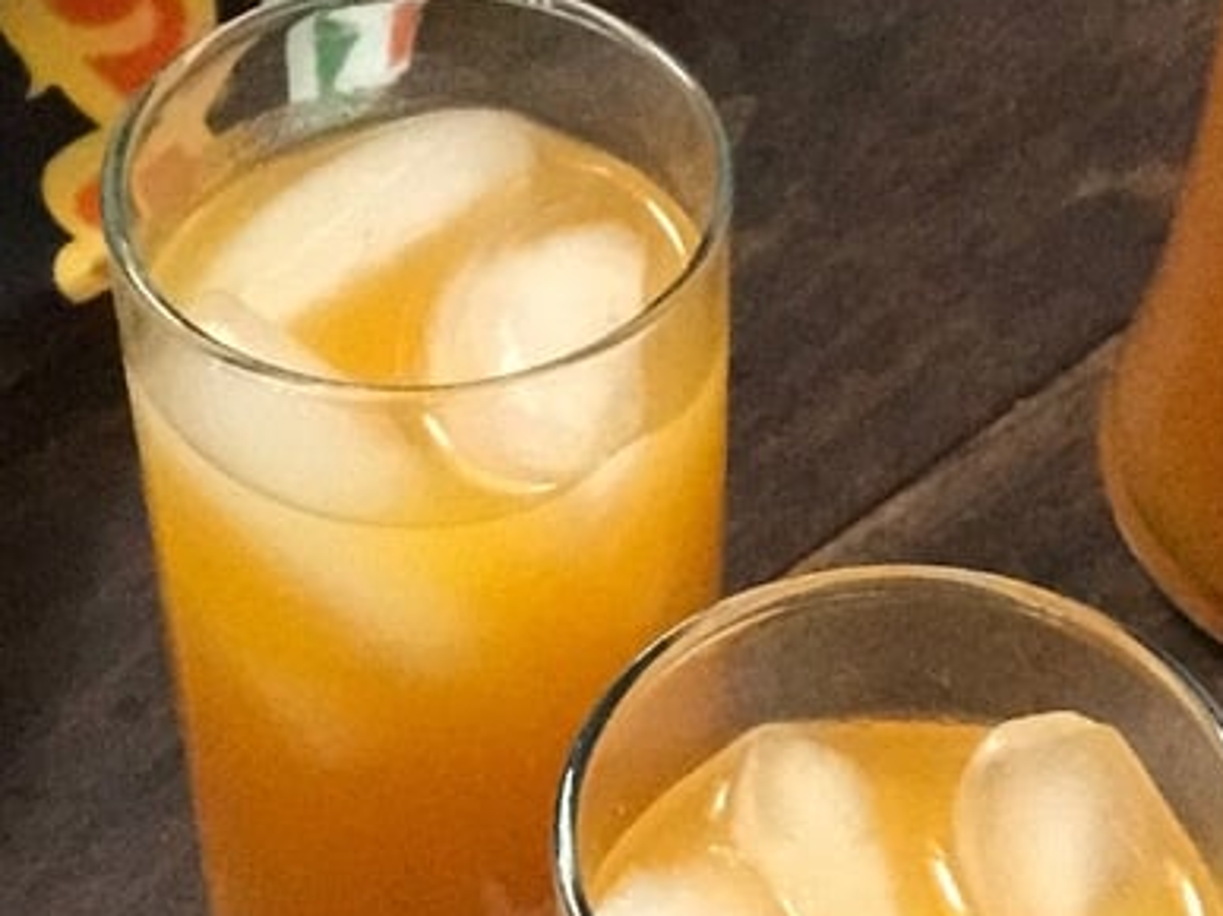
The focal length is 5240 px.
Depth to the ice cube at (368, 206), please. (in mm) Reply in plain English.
The depth of the ice cube at (368, 206) is 552 mm.
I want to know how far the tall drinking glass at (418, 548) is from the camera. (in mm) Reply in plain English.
Along the camera's viewing axis, the tall drinking glass at (418, 548) is 520 mm out.
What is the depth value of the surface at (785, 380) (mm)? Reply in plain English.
The camera is separated from the surface at (785, 380) by 675 mm.
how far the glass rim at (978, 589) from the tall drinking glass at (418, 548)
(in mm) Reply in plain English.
The glass rim at (978, 589) and the tall drinking glass at (418, 548) are 56 mm apart.
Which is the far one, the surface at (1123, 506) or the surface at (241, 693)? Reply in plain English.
Between the surface at (1123, 506) and the surface at (241, 693), the object deeper in the scene is the surface at (1123, 506).
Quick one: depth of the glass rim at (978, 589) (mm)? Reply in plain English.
From the lens, the glass rim at (978, 589) is about 512 mm away.
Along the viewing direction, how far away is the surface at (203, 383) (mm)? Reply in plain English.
The camera sees the surface at (203, 383) at a depth of 518 mm.
